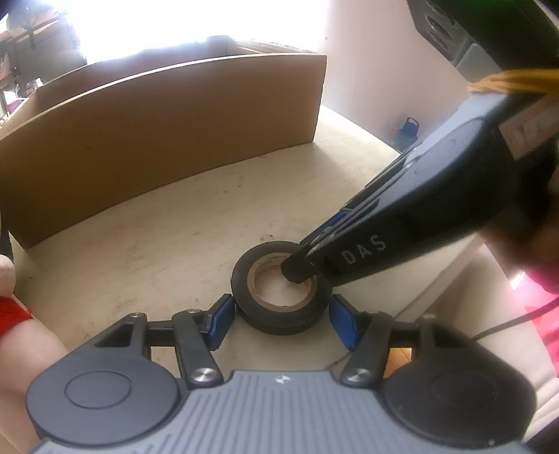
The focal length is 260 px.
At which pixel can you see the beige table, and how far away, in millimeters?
(150, 244), 186 millimeters

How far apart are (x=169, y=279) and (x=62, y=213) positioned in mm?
130

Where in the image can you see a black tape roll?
(281, 300)

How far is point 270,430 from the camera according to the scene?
4.3 centimetres

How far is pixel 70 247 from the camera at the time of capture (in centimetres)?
17.3

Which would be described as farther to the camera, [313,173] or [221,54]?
[221,54]

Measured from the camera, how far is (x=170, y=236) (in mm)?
193

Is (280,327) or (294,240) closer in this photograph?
(280,327)

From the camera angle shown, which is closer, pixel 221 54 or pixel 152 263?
pixel 152 263

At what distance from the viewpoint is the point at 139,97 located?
0.158 metres

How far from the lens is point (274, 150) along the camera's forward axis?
0.279 meters

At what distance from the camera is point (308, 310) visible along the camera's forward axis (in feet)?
0.438

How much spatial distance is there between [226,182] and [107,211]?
0.119m

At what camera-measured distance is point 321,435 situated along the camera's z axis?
41 millimetres

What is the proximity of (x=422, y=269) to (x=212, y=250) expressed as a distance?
17.0 centimetres

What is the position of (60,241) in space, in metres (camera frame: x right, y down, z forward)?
(-0.206, 0.005, 0.175)

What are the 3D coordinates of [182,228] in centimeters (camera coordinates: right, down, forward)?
(-8.2, -0.6, 20.0)

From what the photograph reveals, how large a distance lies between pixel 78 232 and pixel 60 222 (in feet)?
0.074

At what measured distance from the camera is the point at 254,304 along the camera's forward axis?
5.23 inches
